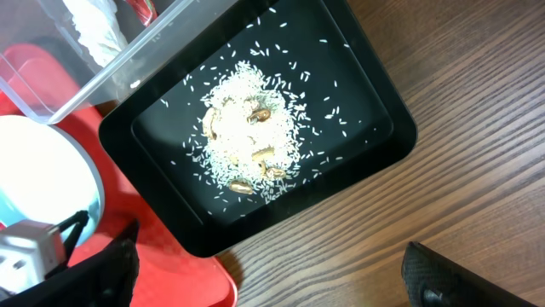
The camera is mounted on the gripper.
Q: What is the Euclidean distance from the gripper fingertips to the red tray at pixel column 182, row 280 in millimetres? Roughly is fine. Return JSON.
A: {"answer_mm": 337}
